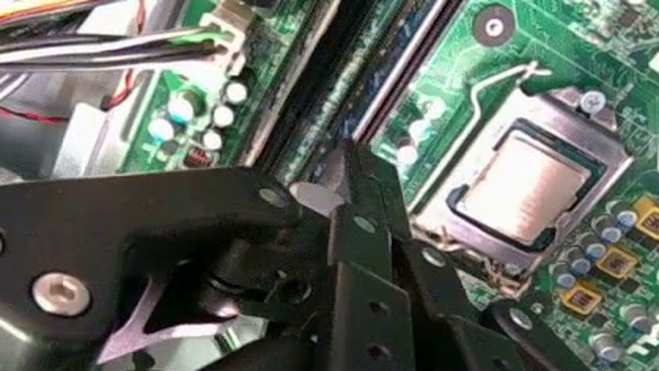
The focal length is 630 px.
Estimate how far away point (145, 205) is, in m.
0.10
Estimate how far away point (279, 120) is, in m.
0.19
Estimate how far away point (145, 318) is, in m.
0.10
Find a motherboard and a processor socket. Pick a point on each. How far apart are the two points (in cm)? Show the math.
Motherboard: at (574, 57), depth ≈ 18.3 cm
Processor socket: at (543, 162), depth ≈ 19.4 cm
Difference across the image ≈ 3.0 cm
Depth difference = 19.4 - 18.3 = 1.1 cm
Total distance = √(difference across the image² + depth difference²) = √(3.0² + 1.1²) = 3.2 cm
